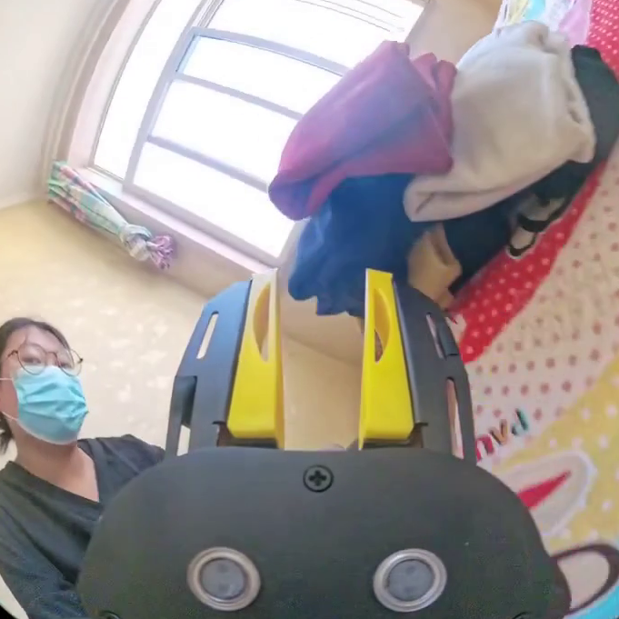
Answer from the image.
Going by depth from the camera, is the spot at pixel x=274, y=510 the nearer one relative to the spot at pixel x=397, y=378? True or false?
True

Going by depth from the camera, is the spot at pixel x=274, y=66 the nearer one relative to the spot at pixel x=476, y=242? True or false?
False

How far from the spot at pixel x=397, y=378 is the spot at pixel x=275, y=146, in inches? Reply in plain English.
Straight-line distance, the spot at pixel x=275, y=146 to the spot at pixel x=397, y=378: 56.3 in.

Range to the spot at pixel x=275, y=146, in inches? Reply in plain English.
From where the picture was taken, the spot at pixel x=275, y=146 is about 46.3 in away.

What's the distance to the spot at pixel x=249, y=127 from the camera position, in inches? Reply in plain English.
The spot at pixel x=249, y=127 has a depth from the camera of 45.3 in.

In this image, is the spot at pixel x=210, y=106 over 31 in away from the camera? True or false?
True

